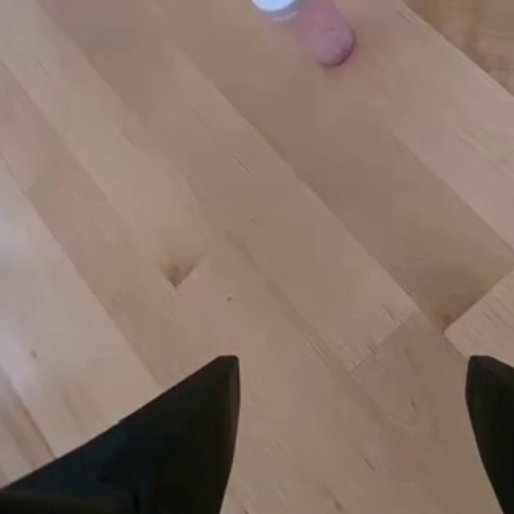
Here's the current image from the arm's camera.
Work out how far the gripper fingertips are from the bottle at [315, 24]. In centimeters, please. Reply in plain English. roughly 16.9 centimetres
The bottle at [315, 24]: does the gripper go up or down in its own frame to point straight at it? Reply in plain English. It's up.
